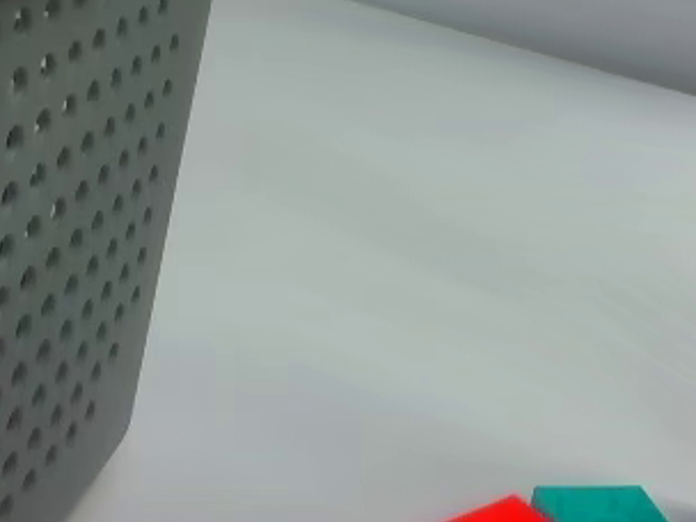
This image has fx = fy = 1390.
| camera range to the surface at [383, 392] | 42.2 cm |
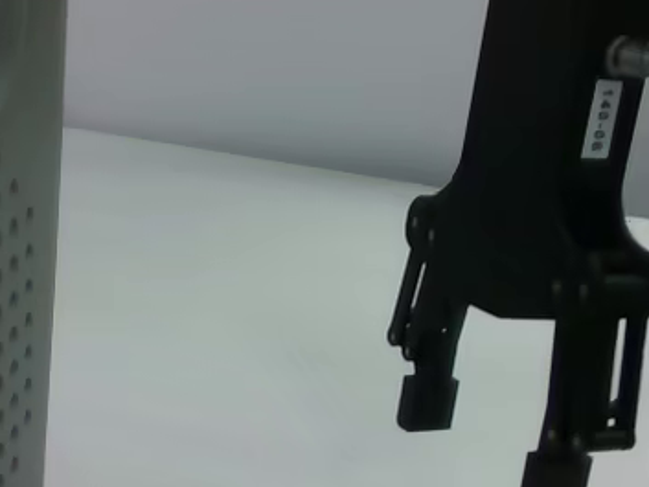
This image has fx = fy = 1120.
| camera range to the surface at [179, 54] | 83.2 cm |
